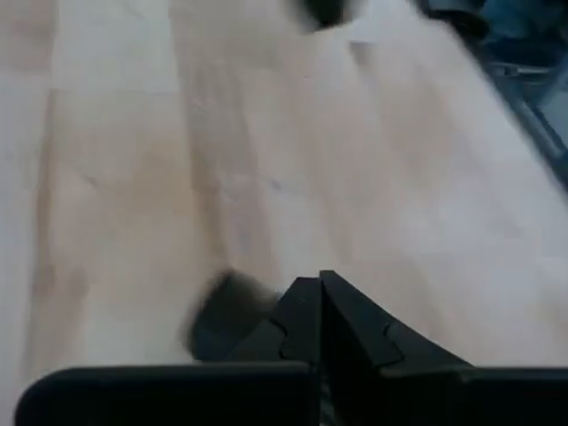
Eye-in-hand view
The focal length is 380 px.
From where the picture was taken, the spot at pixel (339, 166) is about 6.2 inches away.
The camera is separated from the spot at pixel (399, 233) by 5.8 inches.
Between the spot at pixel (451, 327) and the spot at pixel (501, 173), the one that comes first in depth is the spot at pixel (451, 327).
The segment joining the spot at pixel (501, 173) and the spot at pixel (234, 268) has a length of 5.6 inches.
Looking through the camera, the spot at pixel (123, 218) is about 4.7 inches away.
